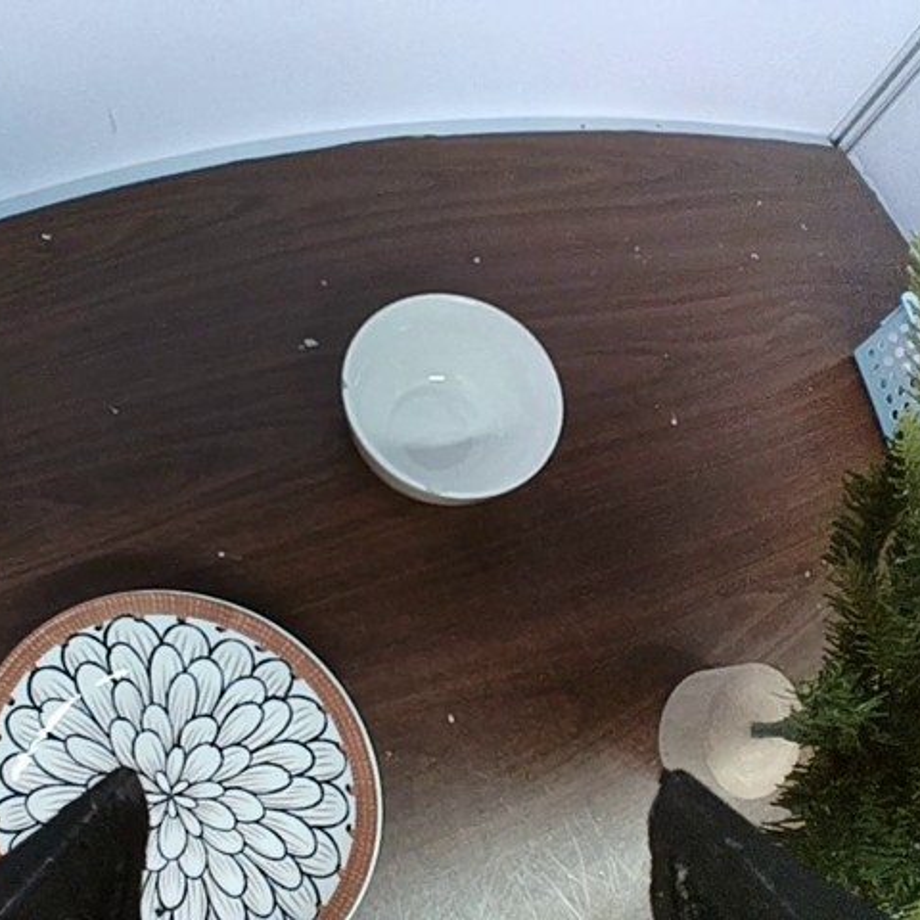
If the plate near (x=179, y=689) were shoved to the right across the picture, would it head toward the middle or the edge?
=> the middle
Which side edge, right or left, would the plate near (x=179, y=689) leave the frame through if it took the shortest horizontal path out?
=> left
